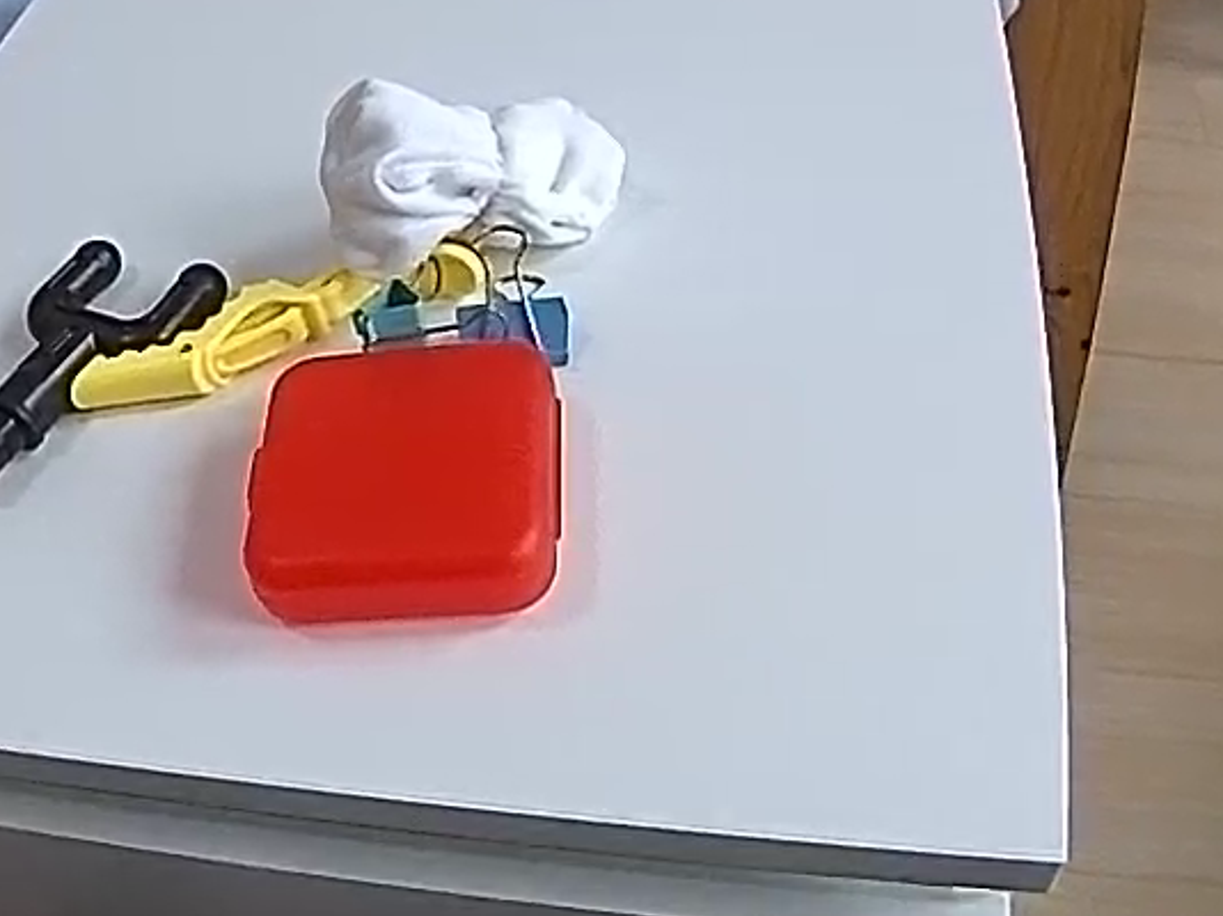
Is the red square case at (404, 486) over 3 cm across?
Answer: Yes
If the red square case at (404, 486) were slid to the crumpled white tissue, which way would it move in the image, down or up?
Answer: Up
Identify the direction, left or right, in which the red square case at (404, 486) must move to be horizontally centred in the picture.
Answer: Right
